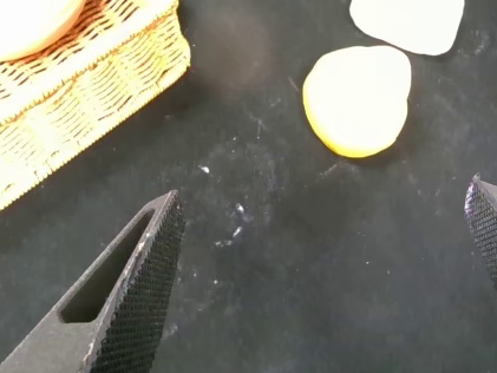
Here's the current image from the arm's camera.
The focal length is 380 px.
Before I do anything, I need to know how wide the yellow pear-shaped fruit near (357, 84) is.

Close to 2.7 in.

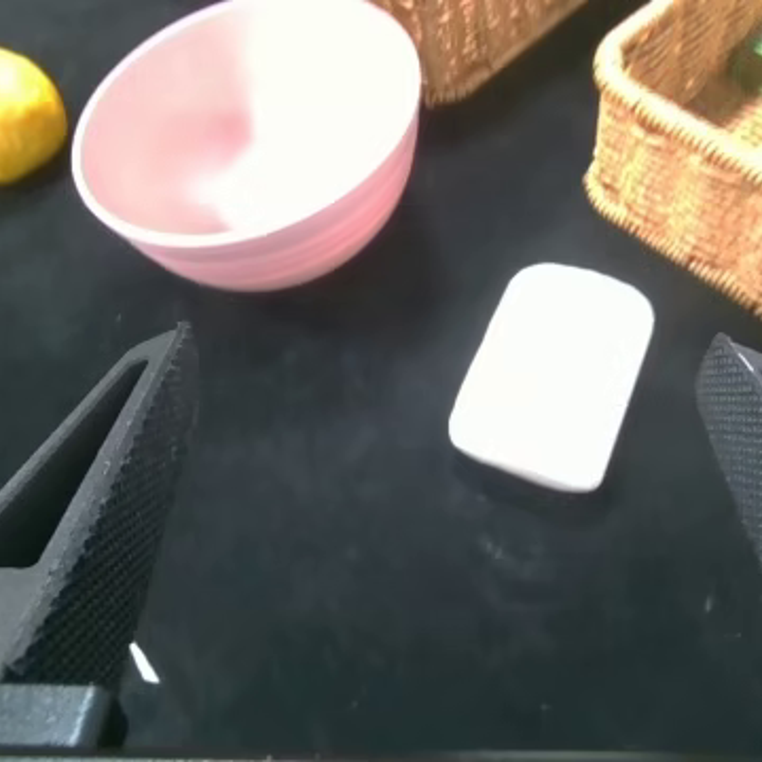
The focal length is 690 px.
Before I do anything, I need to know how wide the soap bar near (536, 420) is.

Close to 2.3 in.

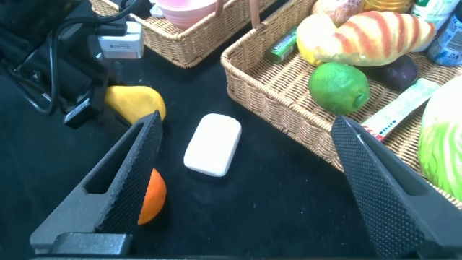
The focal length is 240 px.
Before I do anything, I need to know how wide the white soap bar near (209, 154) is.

Close to 2.4 in.

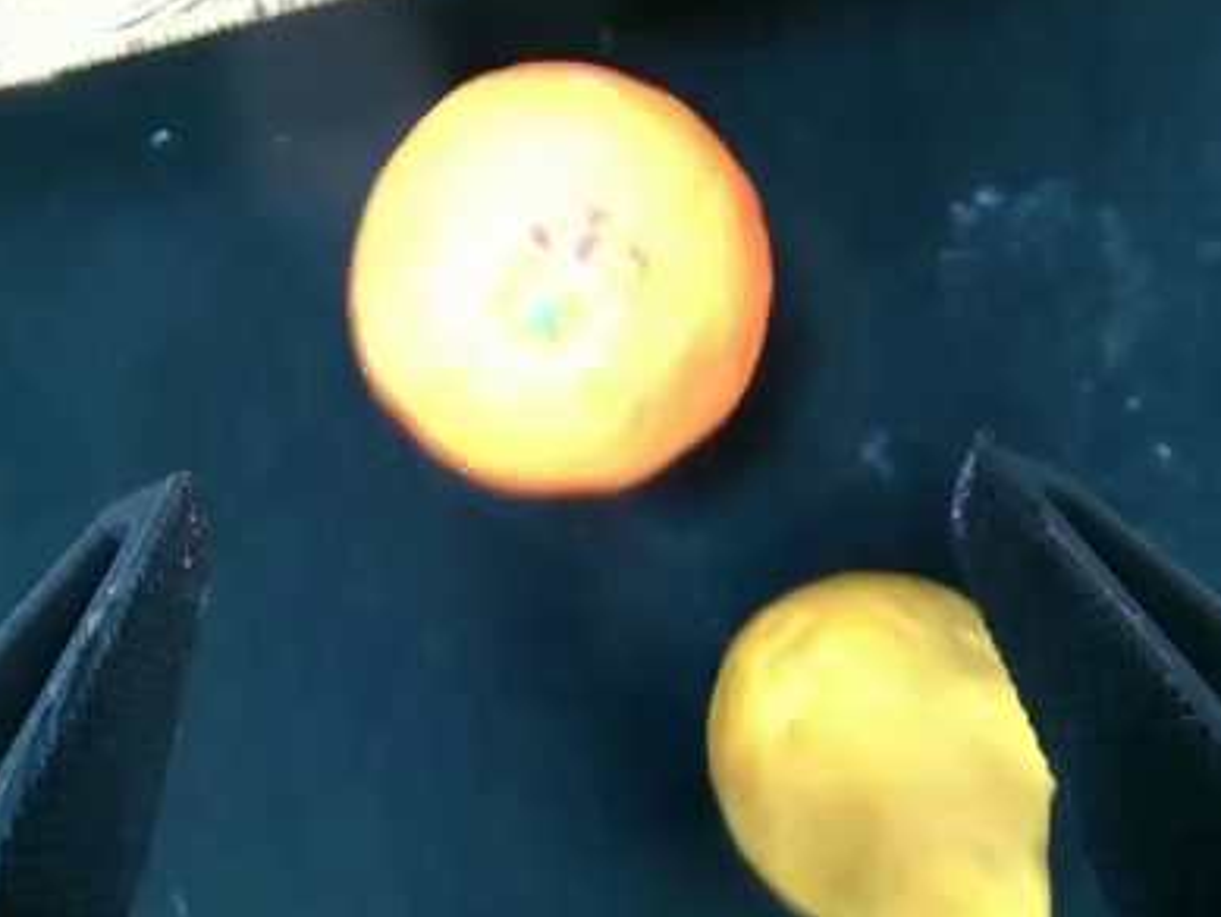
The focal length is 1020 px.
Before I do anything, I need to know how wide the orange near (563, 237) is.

Close to 2.6 in.

